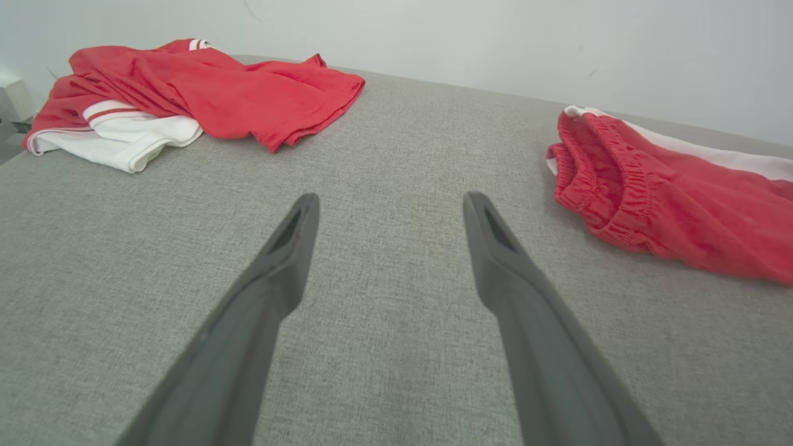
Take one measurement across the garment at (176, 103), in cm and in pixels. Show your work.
Actual span: about 30.4 cm
Endpoints: (36, 116), (362, 88)
Apparent span = sqrt((362 - 36)^2 + (116 - 88)^2) = 327 px
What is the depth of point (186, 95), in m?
0.302
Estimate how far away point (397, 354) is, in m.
0.186
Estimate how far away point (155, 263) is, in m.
0.212
